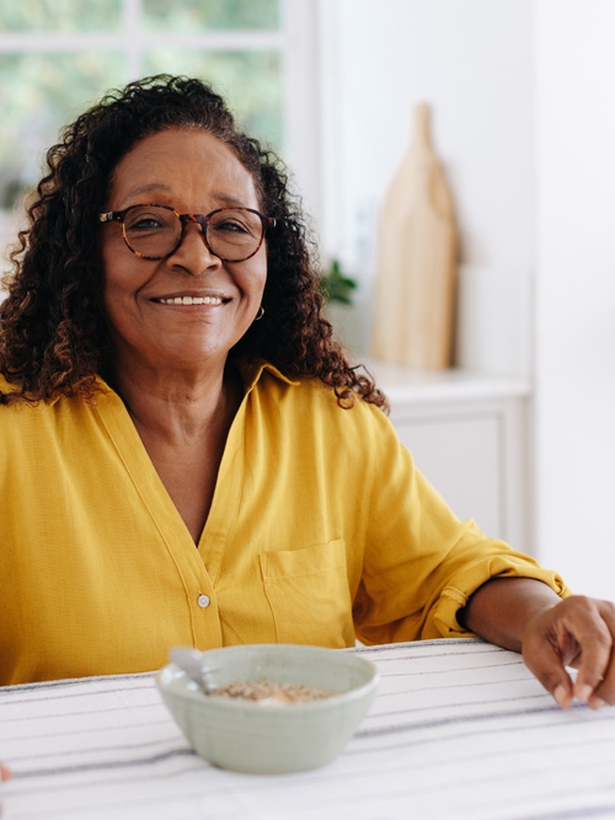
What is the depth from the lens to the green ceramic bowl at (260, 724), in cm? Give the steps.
Opposite edges: (156, 680), (379, 680)
Real size across the line of sight ≈ 16.2 cm
Size in pixels = 379 − 156 = 223 px
Focal length ≈ 1170 px
Depth = focal length × real size ÷ size in pixels = 1170 × 16.2 ÷ 223 = 85.0 cm
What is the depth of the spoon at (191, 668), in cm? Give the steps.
Opposite edges: (169, 650), (212, 690)
Real size across the line of sight ≈ 4.7 cm
Size in pixels = √((212 − 169)² + (690 − 650)²) = 59 px
Depth = focal length × real size ÷ size in pixels = 1170 × 4.7 ÷ 59 = 93.2 cm
